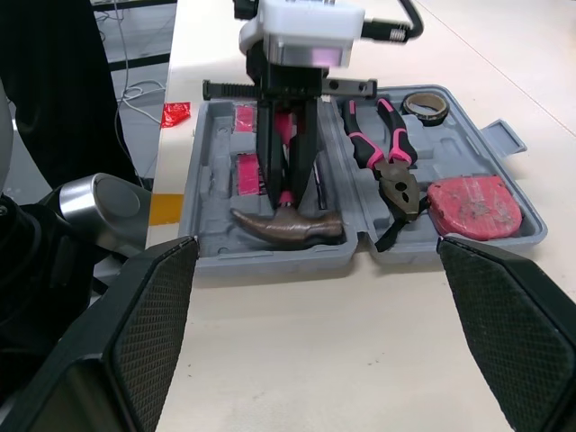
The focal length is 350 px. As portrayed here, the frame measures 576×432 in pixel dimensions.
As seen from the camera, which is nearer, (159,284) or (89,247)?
(159,284)

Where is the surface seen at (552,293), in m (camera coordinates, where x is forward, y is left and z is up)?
(0.065, -0.052, -0.014)

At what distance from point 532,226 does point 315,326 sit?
16.4cm

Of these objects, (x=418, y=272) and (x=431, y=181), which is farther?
(x=431, y=181)

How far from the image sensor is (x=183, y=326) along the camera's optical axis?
8.7 centimetres

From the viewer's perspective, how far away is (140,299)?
0.065m

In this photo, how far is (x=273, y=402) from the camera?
0.590 ft

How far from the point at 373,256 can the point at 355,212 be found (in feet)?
0.110

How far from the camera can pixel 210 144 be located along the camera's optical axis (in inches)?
12.50

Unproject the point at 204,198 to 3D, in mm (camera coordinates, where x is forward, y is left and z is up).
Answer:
(270, 63, 16)

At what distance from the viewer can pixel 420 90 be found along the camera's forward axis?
34.3cm

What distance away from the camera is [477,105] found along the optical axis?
0.352m

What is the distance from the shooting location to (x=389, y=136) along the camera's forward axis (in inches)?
12.16

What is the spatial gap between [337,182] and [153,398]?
0.711 ft

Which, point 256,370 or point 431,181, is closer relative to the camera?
point 256,370

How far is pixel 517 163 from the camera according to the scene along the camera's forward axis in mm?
292
